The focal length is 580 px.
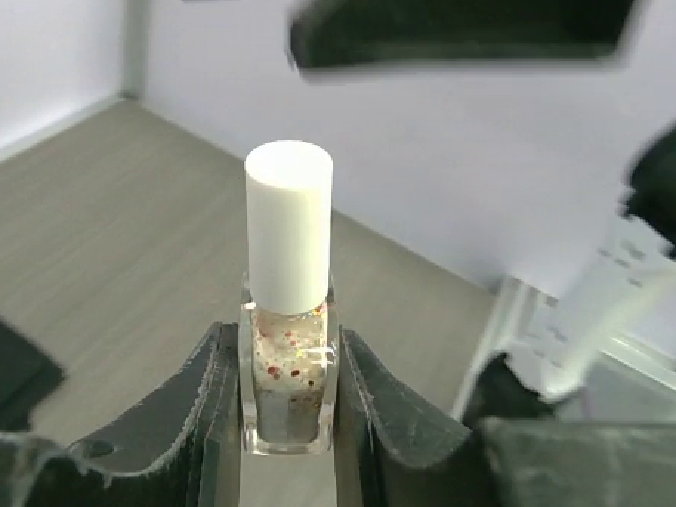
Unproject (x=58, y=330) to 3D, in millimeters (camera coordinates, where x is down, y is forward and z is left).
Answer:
(86, 627, 312)

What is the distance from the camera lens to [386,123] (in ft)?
2.813

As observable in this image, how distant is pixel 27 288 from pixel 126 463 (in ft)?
2.229

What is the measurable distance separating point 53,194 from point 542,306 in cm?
72.6

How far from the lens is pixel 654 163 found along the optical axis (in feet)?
1.461

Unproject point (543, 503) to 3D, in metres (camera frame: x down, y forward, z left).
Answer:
(0.013, 0.032, -0.011)

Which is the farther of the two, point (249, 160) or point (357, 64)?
point (357, 64)

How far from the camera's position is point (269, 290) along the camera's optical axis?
0.109 metres

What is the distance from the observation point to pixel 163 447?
74 mm

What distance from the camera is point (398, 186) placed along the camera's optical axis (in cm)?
90.4

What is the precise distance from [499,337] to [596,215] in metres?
0.210

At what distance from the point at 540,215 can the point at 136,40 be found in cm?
70.6

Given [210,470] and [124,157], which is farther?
[124,157]

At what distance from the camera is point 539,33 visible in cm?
13.8

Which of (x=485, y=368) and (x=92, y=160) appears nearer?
(x=485, y=368)

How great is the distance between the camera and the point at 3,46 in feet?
2.462

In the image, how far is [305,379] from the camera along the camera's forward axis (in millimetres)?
118
